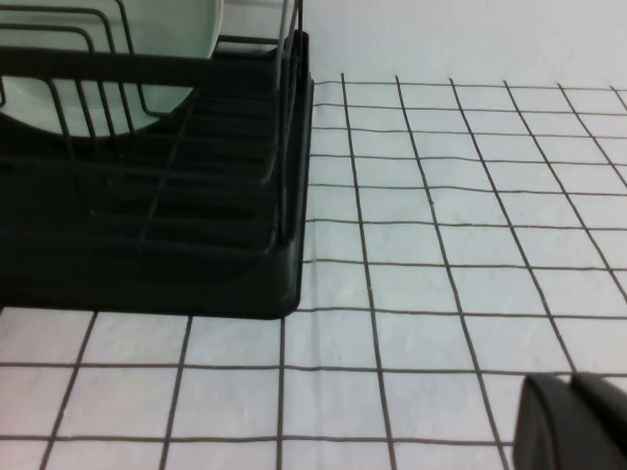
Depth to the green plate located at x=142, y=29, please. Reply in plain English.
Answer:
The green plate located at x=142, y=29 appears at a camera distance of 45.4 centimeters.
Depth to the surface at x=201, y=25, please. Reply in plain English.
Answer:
The surface at x=201, y=25 appears at a camera distance of 43.3 centimeters.
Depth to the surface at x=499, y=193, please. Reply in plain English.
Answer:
The surface at x=499, y=193 appears at a camera distance of 46.5 centimeters.
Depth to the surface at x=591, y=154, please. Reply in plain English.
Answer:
The surface at x=591, y=154 appears at a camera distance of 51.6 centimeters.
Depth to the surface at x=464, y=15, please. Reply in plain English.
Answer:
The surface at x=464, y=15 appears at a camera distance of 56.9 centimeters.
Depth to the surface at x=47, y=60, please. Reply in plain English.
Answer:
The surface at x=47, y=60 appears at a camera distance of 28.2 centimeters.
